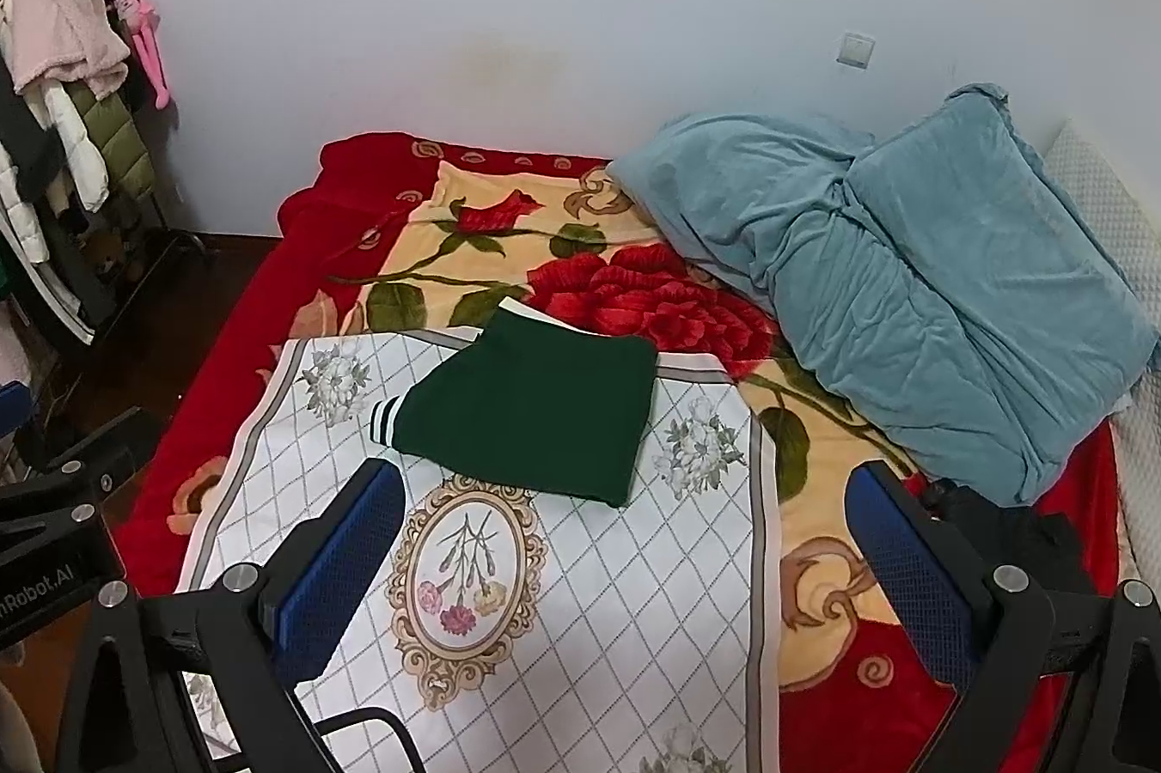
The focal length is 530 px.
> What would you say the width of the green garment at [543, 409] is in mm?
354
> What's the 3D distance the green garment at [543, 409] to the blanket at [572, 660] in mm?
379
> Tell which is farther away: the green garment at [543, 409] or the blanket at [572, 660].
green garment
